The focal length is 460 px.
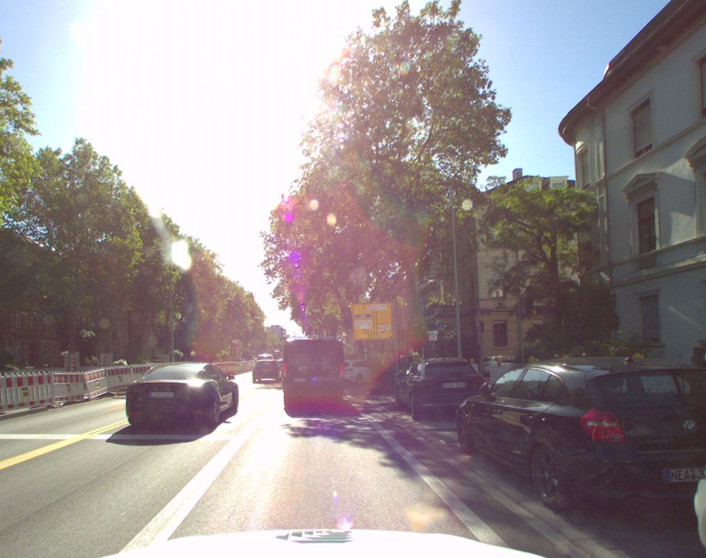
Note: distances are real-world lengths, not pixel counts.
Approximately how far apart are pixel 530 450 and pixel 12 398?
12.7 metres

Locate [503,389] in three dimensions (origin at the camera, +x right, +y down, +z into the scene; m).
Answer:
(1.83, 1.38, 5.85)

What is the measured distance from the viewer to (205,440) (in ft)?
26.1

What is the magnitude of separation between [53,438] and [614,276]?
22066mm

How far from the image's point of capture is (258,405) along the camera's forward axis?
14.2 meters

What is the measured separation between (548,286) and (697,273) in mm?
5143

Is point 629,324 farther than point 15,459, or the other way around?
point 629,324

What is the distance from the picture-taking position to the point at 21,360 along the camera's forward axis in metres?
45.8

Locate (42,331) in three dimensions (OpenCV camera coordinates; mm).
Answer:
(-36143, 5928, 50250)

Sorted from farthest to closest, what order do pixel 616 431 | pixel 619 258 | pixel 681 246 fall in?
pixel 619 258
pixel 681 246
pixel 616 431

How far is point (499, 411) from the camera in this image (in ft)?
18.4

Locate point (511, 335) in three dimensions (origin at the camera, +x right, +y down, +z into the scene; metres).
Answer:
(12.10, 4.56, 37.36)

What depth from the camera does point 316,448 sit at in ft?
24.1

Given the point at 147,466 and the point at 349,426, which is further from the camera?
the point at 349,426

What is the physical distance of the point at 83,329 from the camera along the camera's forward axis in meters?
56.4

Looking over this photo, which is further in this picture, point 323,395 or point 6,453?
point 323,395

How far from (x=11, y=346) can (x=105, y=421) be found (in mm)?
40881

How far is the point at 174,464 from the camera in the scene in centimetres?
616

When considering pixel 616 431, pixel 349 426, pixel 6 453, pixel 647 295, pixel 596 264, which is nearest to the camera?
pixel 616 431

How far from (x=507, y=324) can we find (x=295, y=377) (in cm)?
2715

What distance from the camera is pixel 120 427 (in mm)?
9373

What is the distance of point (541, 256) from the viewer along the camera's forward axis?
24.5m

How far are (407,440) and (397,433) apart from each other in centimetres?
72
